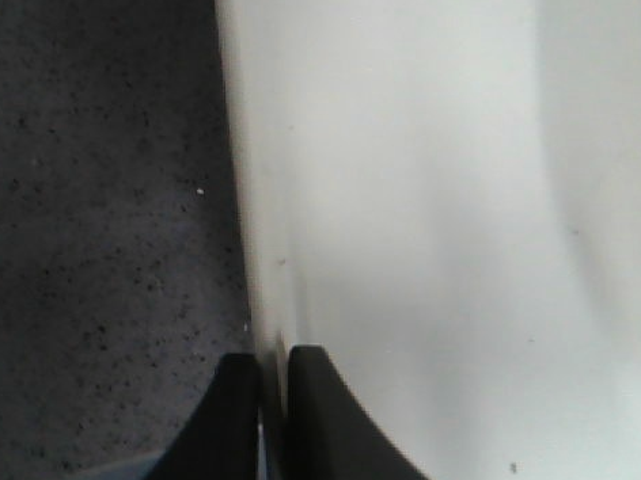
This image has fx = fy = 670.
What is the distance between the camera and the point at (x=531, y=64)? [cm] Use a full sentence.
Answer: From the lens, the point at (x=531, y=64) is about 15.1 cm away.
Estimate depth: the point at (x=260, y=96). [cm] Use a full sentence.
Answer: The z-distance from the camera to the point at (x=260, y=96) is 14.3 cm.
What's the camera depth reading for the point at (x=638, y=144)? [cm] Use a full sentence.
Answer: In camera coordinates, the point at (x=638, y=144) has a depth of 15.4 cm.
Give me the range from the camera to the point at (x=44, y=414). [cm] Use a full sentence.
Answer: The camera's distance to the point at (x=44, y=414) comes out to 21.9 cm.
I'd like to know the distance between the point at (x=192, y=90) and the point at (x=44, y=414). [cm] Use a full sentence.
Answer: distance from the point at (x=192, y=90) to the point at (x=44, y=414) is roughly 12.3 cm
